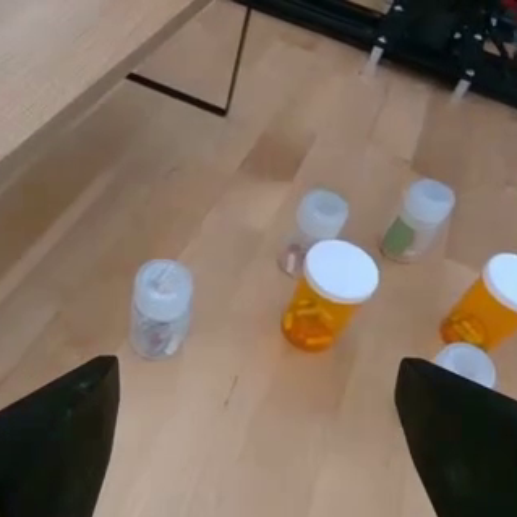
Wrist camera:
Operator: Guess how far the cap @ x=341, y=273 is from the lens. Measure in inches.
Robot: ~12.4 in
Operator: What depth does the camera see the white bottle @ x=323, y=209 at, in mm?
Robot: ~357 mm
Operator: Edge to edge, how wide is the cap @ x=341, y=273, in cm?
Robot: ~4.5 cm
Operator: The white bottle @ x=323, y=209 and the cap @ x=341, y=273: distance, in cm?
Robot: ~6.2 cm
